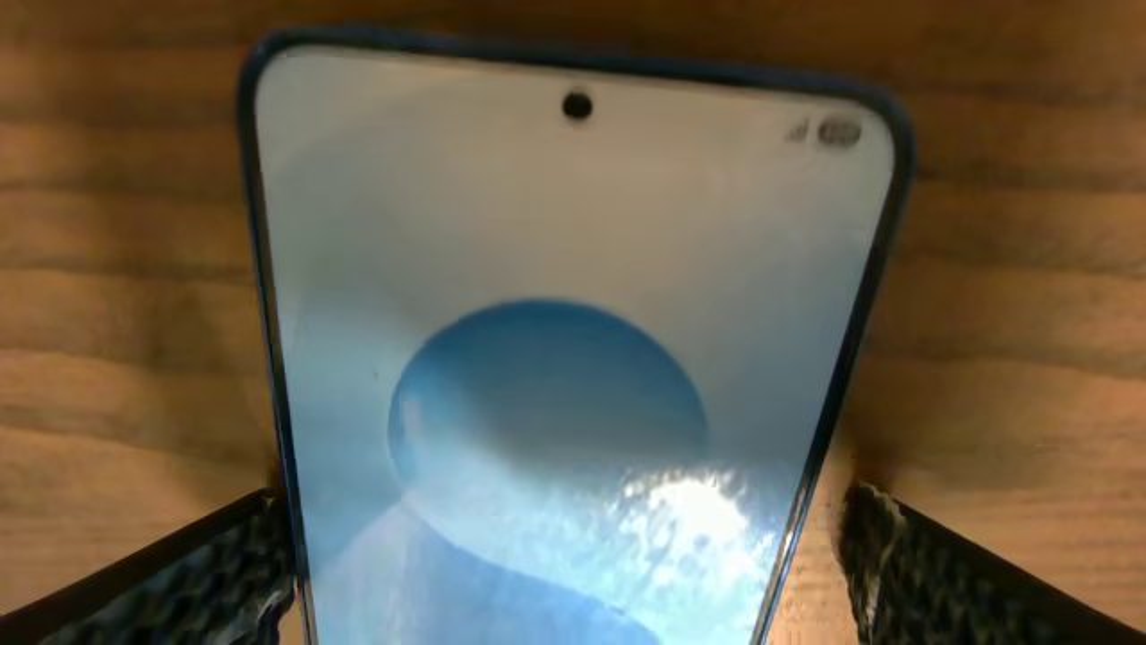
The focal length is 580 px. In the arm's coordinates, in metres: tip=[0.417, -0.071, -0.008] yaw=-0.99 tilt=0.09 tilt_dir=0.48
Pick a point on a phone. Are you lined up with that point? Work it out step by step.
Phone: at (573, 359)
Spot straight below the gripper: (571, 529)
Gap right in the image ≈ 0.000 m
Gap up in the image ≈ 0.035 m
Image right, in the arm's axes = (cos(yaw), sin(yaw)) = (cos(-0.99), sin(-0.99)) = (0.549, -0.836)
Image up, in the arm's axes = (-sin(yaw), cos(yaw)) = (0.836, 0.549)
Move = gap right * image right + gap up * image up = 0.000 * (0.549, -0.836) + 0.035 * (0.836, 0.549) = (0.029, 0.019) m
New position = tip + move = (0.417, -0.071) + (0.029, 0.019) = (0.446, -0.052) m
Length of the move = sqrt(0.029^2 + 0.019^2) = 0.035 m
Lined up (within 0.02 m)? 0.035 >= 0.02, so no
